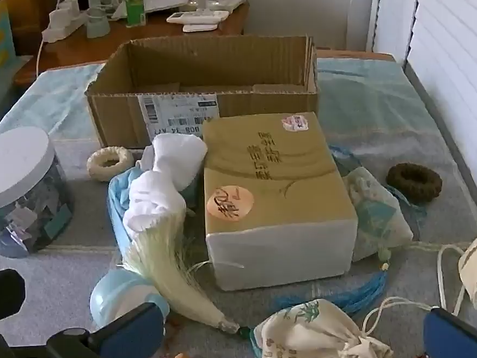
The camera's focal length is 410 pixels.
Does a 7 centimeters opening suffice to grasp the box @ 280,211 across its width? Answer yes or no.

no

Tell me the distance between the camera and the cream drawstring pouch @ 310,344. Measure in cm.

22.3 centimeters

